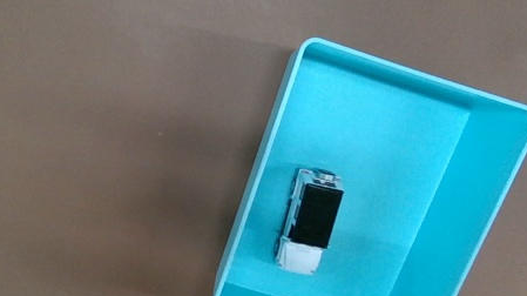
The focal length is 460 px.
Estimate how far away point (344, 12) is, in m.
0.501
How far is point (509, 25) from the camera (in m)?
0.501
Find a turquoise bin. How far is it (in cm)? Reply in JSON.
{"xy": [425, 150], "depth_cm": 53.5}
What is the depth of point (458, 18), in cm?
50.0
